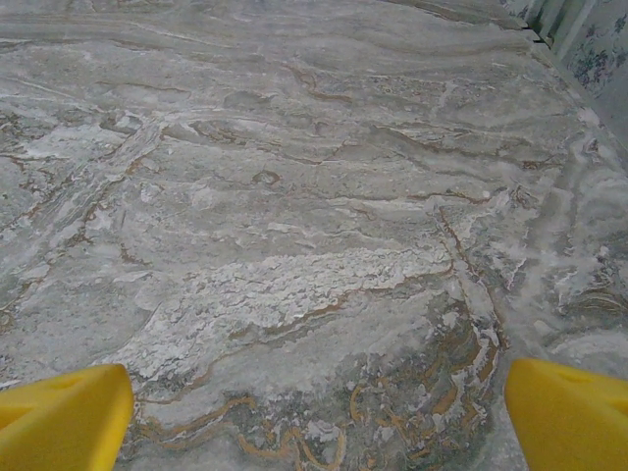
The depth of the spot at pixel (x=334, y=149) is 9.2 inches.
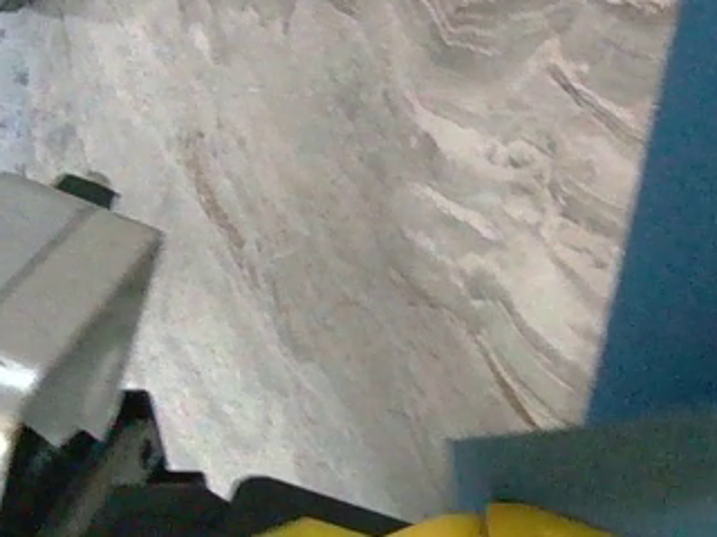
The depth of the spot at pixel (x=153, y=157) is 13.8 inches.
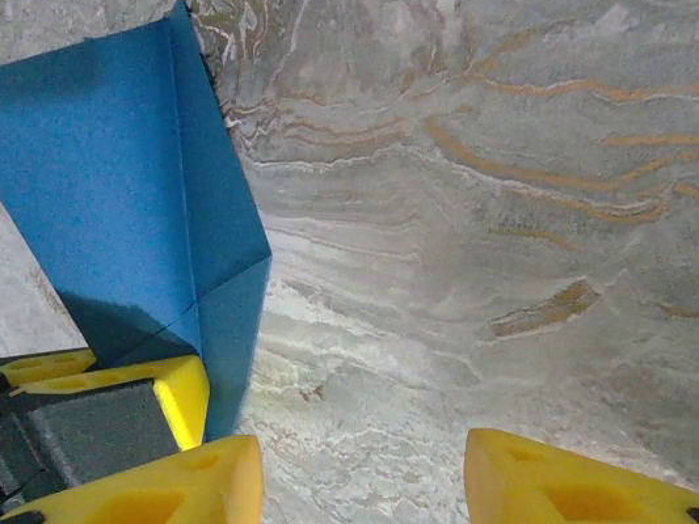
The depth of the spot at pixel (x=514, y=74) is 4.0 inches.
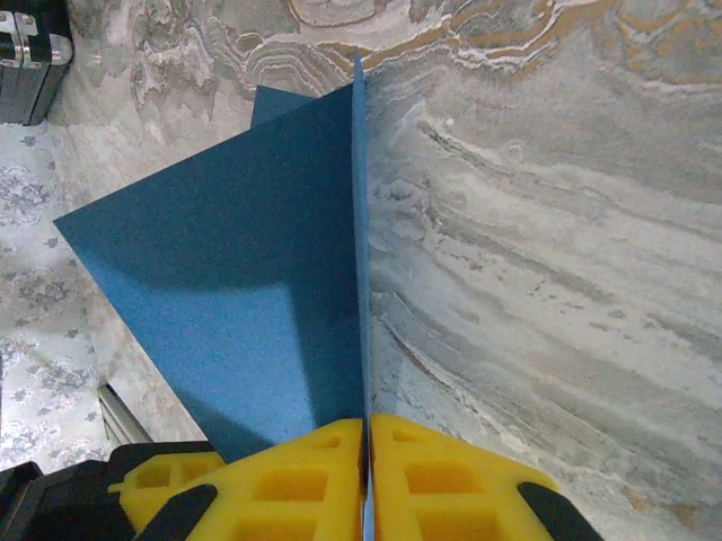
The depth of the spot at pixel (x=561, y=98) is 3.1 inches.
